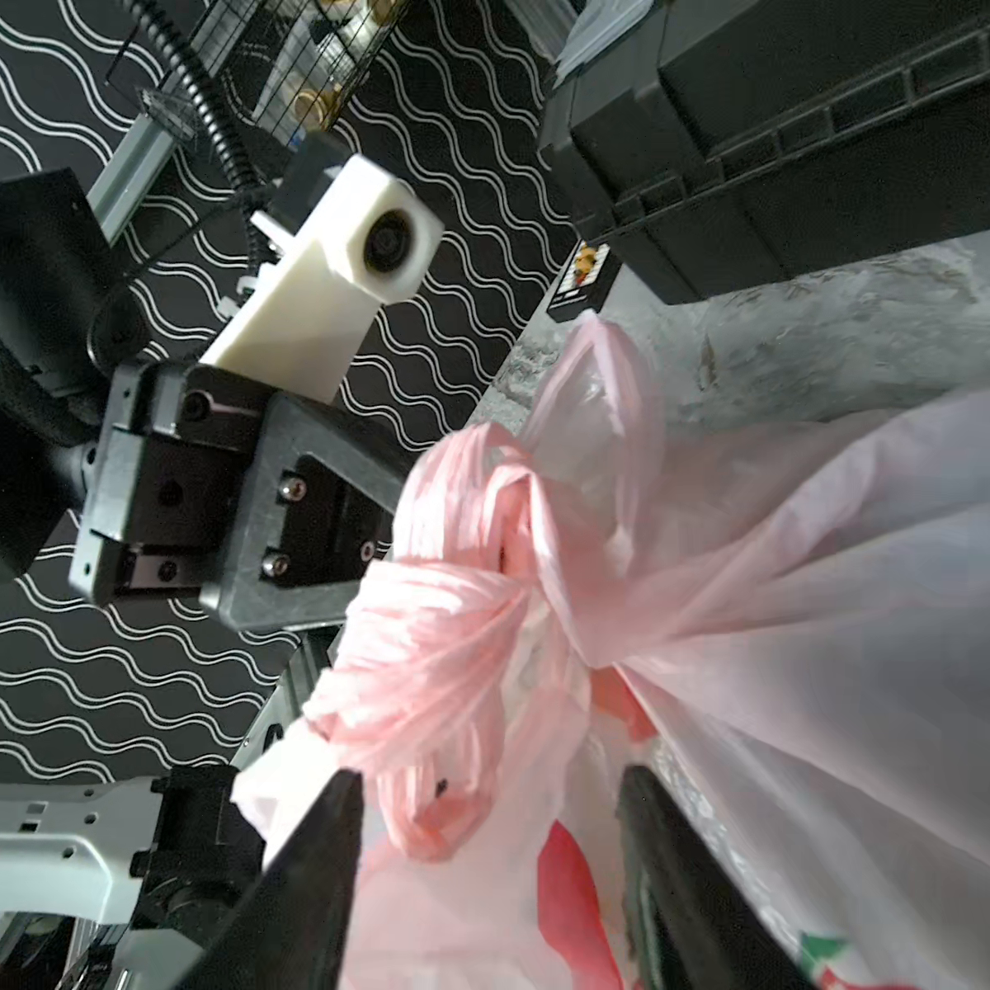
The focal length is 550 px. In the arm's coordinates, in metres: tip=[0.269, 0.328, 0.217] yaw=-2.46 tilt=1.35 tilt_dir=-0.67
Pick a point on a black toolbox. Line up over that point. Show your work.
Black toolbox: at (775, 139)
Going straight down, the gripper lands at: (896, 954)
Offset right in the picture ≈ 0.116 m, ignoring height (the point only appears left of the landing spot because of the viewpoint)
Offset up in the picture ≈ 0.289 m
Picture right, in the arm's axes = (cos(yaw), sin(yaw)) = (cos(-2.46), sin(-2.46)) = (-0.777, -0.630)
Picture up, in the arm's axes = (-sin(yaw), cos(yaw)) = (0.630, -0.777)
Move = offset right × picture right + offset up × picture up = 0.116 × (-0.777, -0.630) + 0.289 × (0.630, -0.777) = (0.092, -0.298) m
Goal = tip + move = (0.269, 0.328) + (0.092, -0.298) = (0.361, 0.030) m
Length of the move = √(0.092² + (-0.298)²) = 0.312 m
Already lined up (within 0.02 m)? 0.312 ≥ 0.02, so no
